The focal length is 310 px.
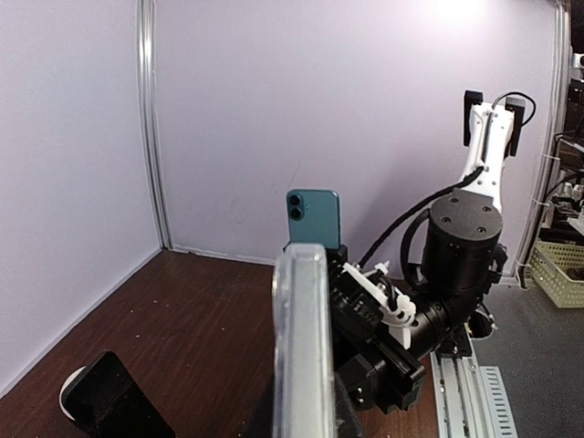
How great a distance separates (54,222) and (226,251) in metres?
0.48

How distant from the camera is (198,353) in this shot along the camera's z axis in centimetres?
49.0

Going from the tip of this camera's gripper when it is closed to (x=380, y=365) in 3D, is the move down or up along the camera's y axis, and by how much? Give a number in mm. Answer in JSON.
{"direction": "down", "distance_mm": 43}

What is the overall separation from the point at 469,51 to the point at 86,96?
2.797 ft

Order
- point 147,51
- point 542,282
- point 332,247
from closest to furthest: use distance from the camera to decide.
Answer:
point 332,247
point 542,282
point 147,51

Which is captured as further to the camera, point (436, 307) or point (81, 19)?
point (81, 19)

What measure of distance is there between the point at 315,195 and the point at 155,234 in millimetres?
644

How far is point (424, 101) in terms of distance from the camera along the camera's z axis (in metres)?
0.59

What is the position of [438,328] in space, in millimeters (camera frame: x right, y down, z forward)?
(112, 81, 223)

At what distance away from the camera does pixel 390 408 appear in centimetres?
20.5

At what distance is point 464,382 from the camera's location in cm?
41.3

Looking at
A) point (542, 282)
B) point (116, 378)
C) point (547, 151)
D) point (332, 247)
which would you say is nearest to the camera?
point (116, 378)

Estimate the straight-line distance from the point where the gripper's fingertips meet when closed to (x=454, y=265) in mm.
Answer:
156

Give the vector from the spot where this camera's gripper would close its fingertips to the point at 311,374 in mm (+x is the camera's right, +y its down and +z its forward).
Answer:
(1, -25, -40)

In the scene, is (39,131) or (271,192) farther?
(271,192)

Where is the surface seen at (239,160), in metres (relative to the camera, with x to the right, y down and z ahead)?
(-0.152, -0.172, 0.750)

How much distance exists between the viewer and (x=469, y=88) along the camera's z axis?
55.4 centimetres

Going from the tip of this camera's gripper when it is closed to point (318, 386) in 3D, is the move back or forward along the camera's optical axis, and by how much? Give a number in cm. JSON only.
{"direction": "back", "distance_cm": 4.1}

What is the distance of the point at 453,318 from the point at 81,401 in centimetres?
31.4

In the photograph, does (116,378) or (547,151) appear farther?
(547,151)

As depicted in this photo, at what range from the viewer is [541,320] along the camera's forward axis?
0.52 m

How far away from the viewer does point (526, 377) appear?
0.39 m

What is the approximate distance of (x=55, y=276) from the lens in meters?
0.50

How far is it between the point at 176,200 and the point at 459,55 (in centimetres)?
82.4

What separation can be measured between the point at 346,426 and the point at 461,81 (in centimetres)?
70.1

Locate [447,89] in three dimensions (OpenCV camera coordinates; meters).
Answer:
(0.320, -0.301, 0.569)

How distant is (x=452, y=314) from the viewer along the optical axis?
228mm
